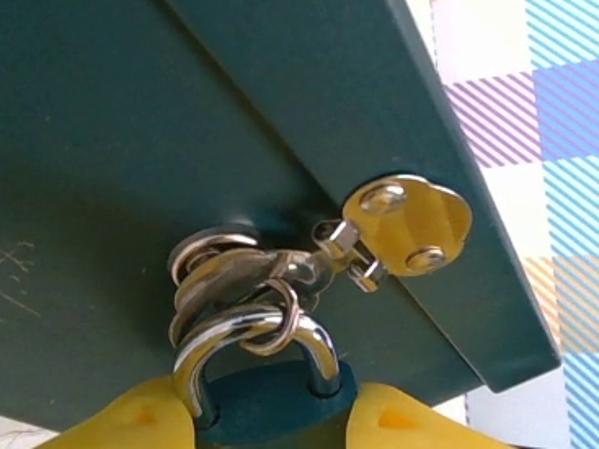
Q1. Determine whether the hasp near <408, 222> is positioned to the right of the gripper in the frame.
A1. yes

